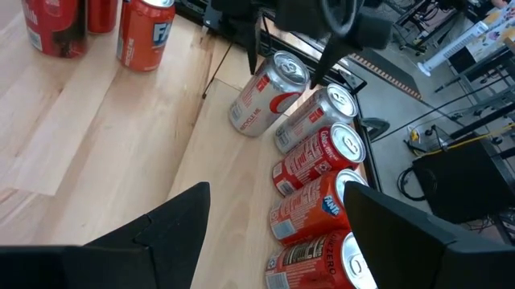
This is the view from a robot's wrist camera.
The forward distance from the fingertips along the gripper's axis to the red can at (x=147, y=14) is 0.271 meters.
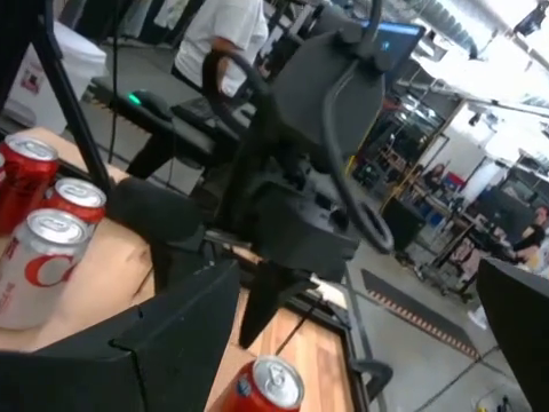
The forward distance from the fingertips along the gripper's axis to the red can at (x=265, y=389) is 0.140 meters.
